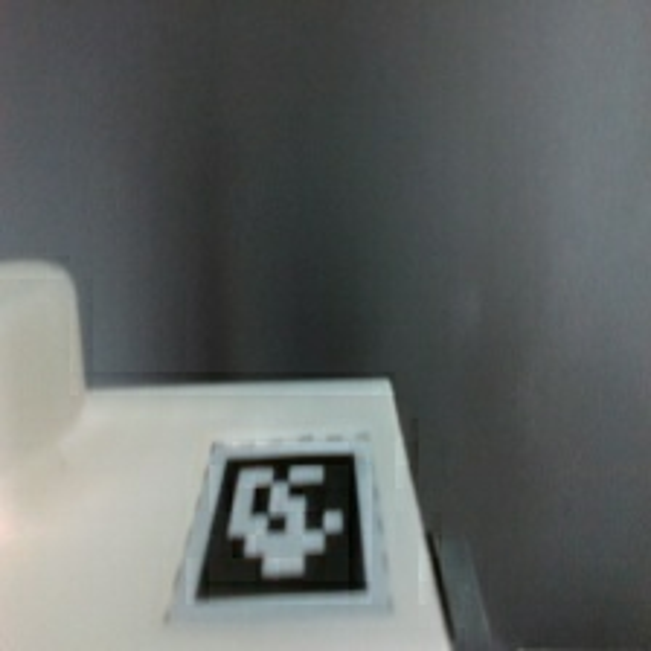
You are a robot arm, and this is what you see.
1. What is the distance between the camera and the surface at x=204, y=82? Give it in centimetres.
13.7
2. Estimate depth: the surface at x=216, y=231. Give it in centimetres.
14.2
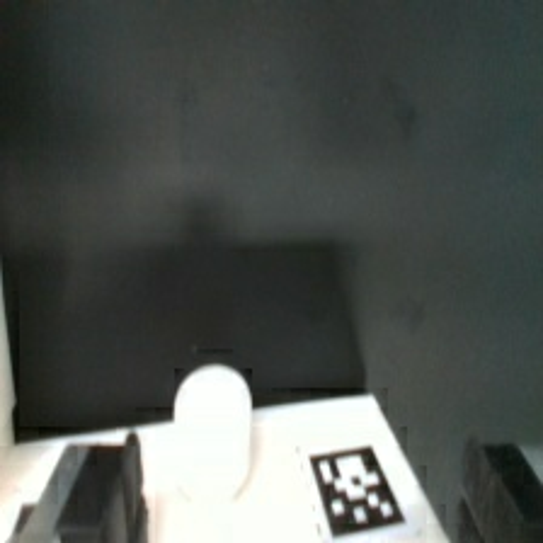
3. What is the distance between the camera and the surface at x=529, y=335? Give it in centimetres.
14.8
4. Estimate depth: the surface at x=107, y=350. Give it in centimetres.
11.4
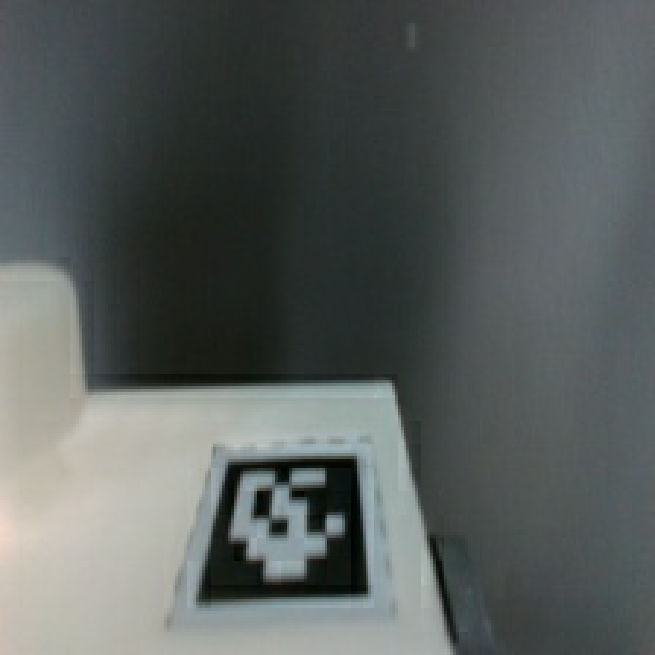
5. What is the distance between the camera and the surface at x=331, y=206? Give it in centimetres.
12.5
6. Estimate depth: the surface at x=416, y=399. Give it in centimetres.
13.5
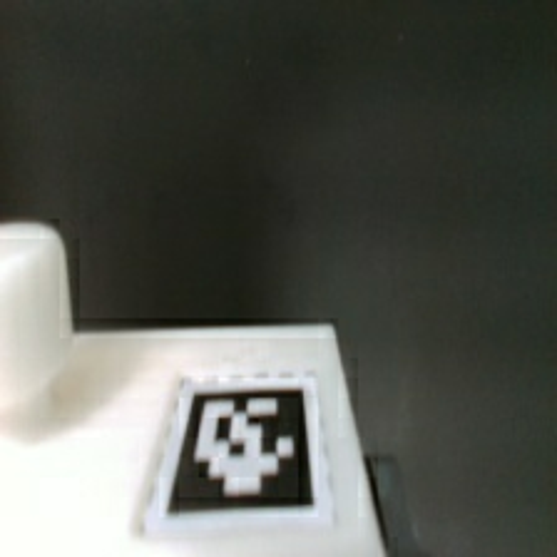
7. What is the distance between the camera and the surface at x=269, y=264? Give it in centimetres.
13.9
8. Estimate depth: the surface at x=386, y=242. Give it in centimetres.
13.9
